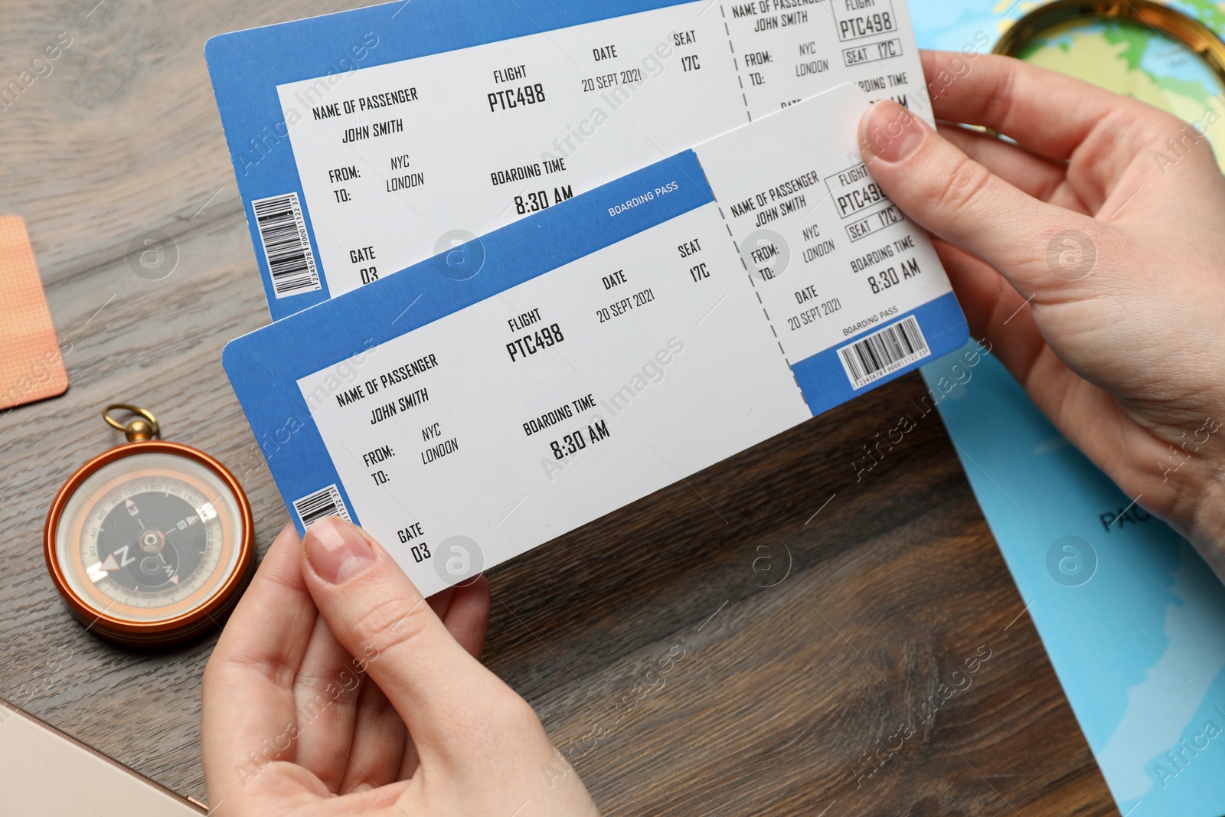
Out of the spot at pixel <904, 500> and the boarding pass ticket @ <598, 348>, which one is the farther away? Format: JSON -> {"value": "spot at pixel <904, 500>"}
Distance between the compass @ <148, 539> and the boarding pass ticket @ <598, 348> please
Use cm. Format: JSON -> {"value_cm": 13.4}
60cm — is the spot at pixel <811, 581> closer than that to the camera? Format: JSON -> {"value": true}
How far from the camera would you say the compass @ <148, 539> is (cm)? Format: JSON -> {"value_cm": 26.1}
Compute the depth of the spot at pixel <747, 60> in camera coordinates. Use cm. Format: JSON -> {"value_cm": 26.4}
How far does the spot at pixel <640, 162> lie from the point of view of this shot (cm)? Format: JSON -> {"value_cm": 25.9}
